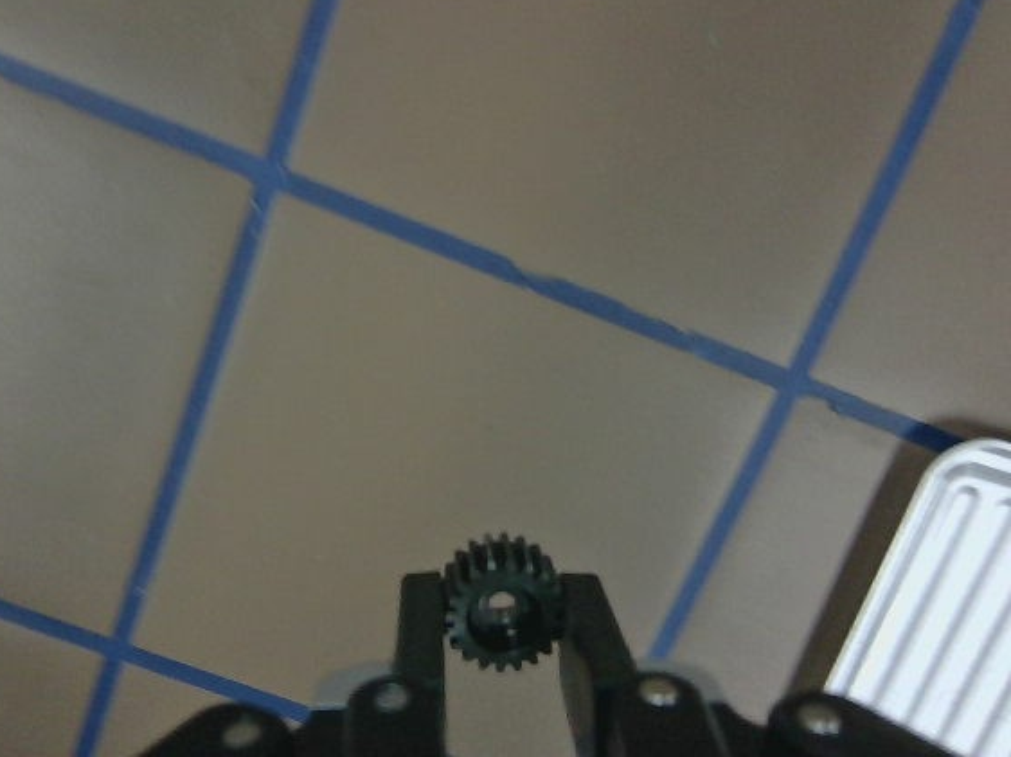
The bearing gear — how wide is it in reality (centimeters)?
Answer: 2.0 cm
